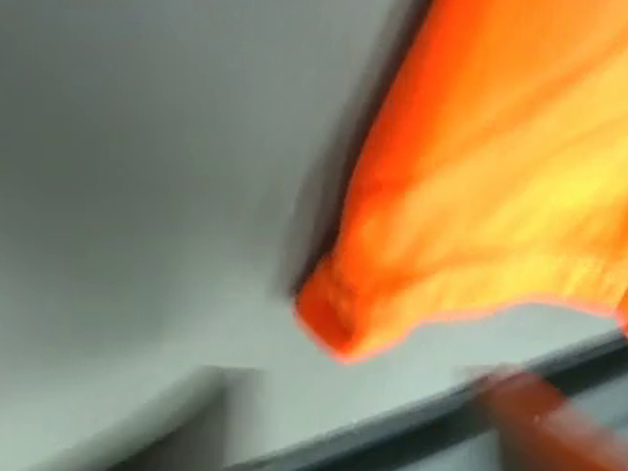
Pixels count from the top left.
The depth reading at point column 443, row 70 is fourteen centimetres.
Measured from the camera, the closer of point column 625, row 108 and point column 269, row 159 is point column 269, row 159.
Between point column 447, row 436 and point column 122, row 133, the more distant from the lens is point column 447, row 436.
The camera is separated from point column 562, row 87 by sixteen centimetres.
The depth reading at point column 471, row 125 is sixteen centimetres.
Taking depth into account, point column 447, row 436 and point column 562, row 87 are seventeen centimetres apart.
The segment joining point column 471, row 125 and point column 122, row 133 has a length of seven centimetres.
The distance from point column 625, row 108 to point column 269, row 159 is ten centimetres.
